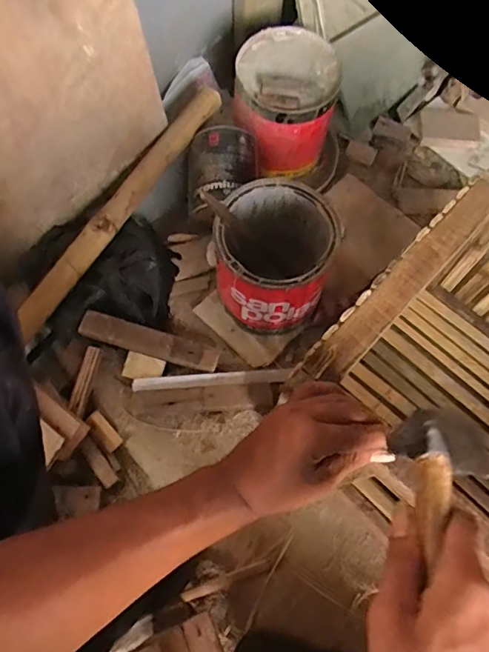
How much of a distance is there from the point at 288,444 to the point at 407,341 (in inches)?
15.00

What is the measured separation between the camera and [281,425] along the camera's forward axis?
37.4 centimetres

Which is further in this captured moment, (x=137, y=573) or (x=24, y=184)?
(x=24, y=184)

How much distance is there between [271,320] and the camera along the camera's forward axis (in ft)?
2.20

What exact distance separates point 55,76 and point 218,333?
37.8cm

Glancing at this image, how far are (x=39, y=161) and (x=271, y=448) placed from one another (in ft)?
1.64

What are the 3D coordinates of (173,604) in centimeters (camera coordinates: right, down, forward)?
(-8.2, 31.8, 58.1)

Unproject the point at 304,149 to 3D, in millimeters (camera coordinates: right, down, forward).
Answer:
(94, -276, 794)

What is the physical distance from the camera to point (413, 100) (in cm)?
88.1

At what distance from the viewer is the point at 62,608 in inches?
10.97

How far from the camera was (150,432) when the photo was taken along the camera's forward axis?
685mm

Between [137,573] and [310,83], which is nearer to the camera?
[137,573]

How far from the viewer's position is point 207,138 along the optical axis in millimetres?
732

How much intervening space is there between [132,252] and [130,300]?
0.216 feet

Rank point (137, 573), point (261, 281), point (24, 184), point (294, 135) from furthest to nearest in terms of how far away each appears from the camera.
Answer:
point (294, 135) → point (24, 184) → point (261, 281) → point (137, 573)

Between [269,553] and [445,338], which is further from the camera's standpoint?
[445,338]

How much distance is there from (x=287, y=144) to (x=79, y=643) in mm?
678

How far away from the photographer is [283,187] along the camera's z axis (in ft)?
2.16

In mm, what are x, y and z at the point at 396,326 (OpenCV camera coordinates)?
(209, 1, 700)

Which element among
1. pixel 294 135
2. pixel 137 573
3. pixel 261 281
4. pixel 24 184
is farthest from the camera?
pixel 294 135

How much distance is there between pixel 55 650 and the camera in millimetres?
281

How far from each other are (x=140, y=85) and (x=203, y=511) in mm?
568

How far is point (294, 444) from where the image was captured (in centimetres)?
36.8
